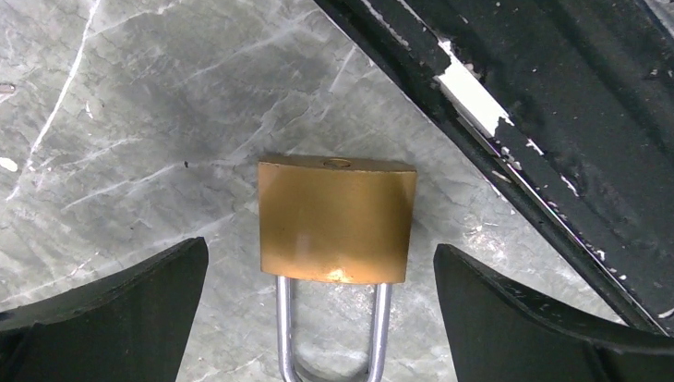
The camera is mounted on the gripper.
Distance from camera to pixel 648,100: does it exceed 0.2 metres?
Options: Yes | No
No
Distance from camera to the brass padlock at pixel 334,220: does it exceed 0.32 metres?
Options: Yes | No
No
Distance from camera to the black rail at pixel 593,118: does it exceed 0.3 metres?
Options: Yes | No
No
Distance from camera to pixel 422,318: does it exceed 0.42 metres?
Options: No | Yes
No
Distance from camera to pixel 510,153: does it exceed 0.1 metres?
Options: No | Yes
Yes
